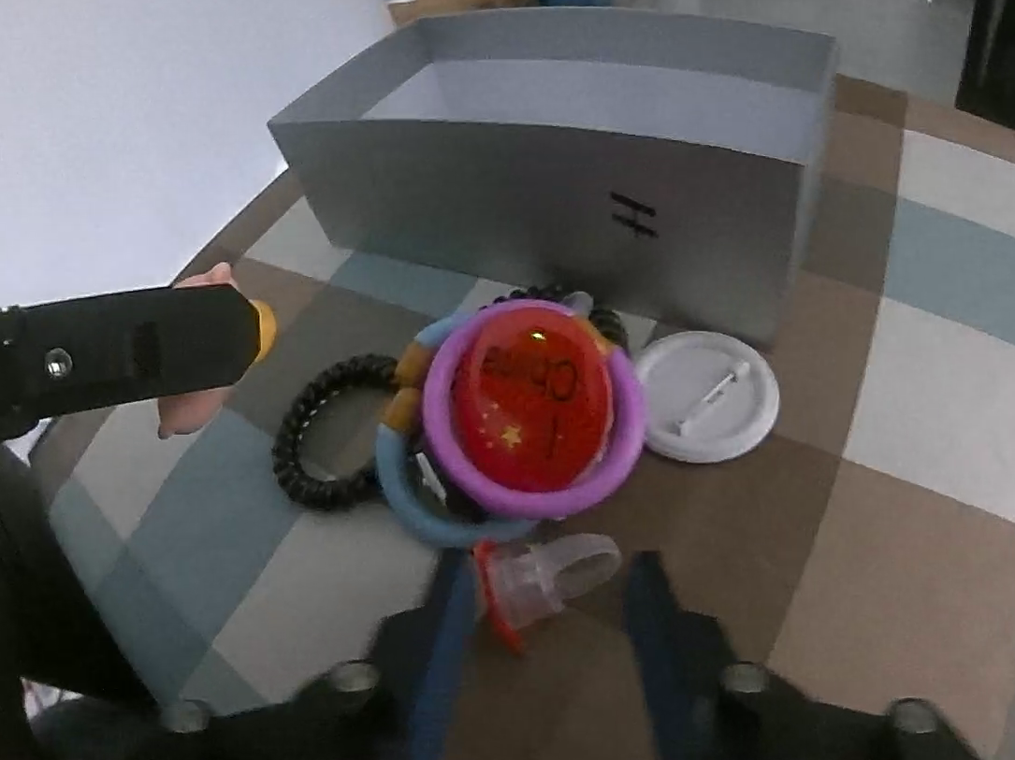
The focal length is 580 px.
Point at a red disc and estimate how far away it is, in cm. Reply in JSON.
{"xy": [534, 377], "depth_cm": 12.9}
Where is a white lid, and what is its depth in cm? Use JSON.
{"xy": [711, 394], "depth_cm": 14.8}
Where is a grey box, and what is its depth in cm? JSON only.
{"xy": [612, 153], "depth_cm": 12.6}
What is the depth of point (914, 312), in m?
0.154
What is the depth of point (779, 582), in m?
0.122
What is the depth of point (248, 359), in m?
0.097
